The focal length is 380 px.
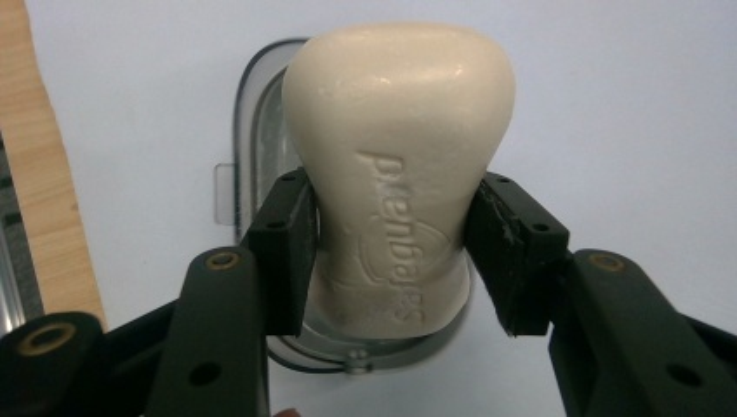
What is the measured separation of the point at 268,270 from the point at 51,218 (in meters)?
0.158

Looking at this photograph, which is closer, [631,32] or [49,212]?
[49,212]

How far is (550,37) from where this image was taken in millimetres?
197

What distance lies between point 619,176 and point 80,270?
0.263 metres

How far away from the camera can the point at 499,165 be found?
0.188 meters

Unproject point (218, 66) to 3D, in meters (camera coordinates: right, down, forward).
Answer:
(-0.075, -0.071, 0.187)

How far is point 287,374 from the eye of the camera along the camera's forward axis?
171 mm

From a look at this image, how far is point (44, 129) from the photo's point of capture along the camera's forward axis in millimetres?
177

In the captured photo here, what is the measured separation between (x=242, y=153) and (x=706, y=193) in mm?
230

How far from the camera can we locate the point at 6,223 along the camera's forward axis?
6.73 inches

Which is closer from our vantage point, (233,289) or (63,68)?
(233,289)

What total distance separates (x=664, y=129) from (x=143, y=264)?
266 millimetres

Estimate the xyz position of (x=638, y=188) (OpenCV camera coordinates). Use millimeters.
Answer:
(136, -10, 189)

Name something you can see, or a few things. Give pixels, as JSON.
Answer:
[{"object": "clear dish", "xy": [258, 131]}, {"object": "soap", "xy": [398, 164]}]

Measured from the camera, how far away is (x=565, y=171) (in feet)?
0.620

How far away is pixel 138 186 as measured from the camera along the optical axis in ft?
0.582

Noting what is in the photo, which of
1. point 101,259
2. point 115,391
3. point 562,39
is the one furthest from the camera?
point 562,39

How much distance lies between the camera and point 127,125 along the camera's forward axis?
18.1cm
